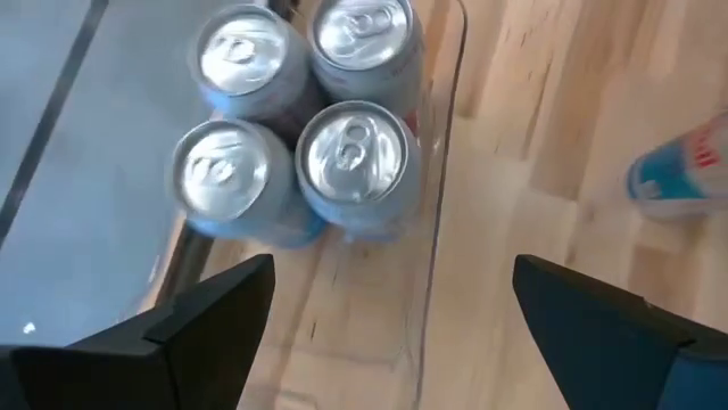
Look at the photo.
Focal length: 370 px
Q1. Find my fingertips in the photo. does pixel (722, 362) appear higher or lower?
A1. lower

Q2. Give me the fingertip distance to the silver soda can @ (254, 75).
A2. roughly 140 mm

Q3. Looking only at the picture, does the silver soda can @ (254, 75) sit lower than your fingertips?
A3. no

